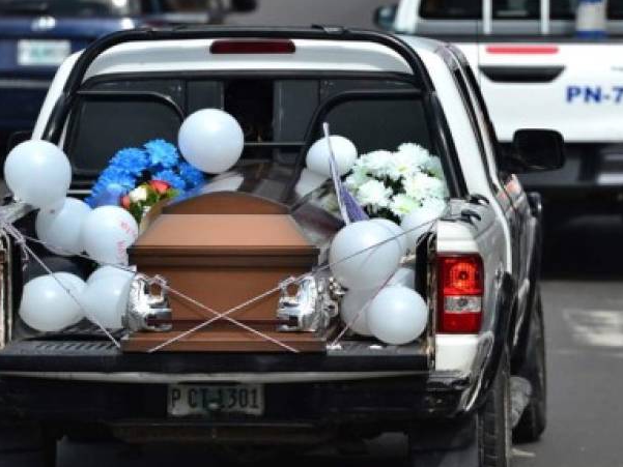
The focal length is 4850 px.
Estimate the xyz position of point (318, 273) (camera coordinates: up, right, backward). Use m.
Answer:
(-0.12, 0.02, -14.94)

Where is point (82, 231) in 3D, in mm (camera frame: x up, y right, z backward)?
(7, -744, -15759)

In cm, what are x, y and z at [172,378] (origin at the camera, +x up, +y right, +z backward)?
(-44, -42, -1473)

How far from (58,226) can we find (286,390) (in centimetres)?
145

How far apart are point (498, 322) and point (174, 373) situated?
146 cm

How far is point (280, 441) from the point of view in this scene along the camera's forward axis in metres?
15.2

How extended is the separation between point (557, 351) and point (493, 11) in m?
7.13

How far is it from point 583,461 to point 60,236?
11.3 ft

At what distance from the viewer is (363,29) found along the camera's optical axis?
16982 mm

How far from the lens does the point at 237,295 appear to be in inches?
582

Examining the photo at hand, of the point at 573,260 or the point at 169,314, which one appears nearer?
the point at 169,314

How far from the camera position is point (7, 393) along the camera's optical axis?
15.0 m

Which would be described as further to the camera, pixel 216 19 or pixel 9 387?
pixel 216 19

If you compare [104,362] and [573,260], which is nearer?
[104,362]

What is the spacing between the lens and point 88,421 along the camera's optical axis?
15102 mm

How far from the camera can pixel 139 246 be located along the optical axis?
1489 cm

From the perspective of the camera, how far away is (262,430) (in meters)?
15.1

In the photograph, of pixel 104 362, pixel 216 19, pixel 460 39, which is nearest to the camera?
pixel 104 362

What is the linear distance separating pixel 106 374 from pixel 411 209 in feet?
5.04

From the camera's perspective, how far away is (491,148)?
18292 mm

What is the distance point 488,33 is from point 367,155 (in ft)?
42.7

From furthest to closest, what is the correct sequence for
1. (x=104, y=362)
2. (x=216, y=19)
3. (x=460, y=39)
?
(x=216, y=19), (x=460, y=39), (x=104, y=362)

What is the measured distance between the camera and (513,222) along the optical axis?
17.4 m
